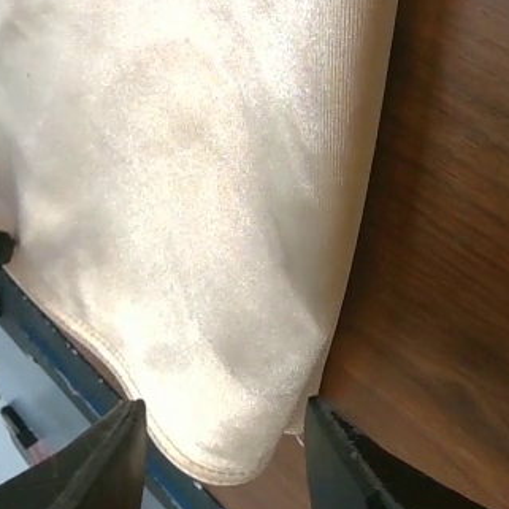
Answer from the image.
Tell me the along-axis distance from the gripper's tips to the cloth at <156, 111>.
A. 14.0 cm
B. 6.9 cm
B.
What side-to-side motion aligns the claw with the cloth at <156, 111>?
left: 1.8 cm
